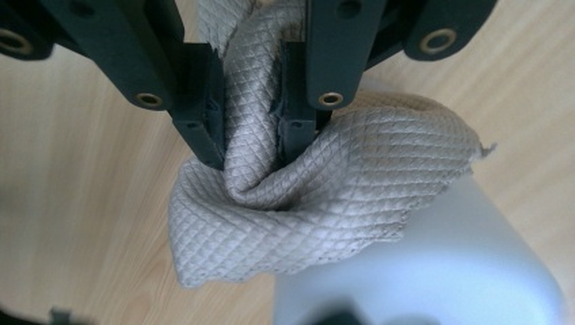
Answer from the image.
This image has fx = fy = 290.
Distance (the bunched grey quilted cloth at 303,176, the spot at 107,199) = 0.200 m
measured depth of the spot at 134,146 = 0.194 m
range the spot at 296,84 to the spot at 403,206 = 0.040 m
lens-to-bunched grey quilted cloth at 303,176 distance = 0.082 m
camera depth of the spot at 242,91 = 0.080 m
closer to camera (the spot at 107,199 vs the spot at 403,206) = the spot at 403,206
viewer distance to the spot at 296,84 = 0.072 m
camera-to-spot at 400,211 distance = 0.073 m
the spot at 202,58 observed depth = 0.072 m
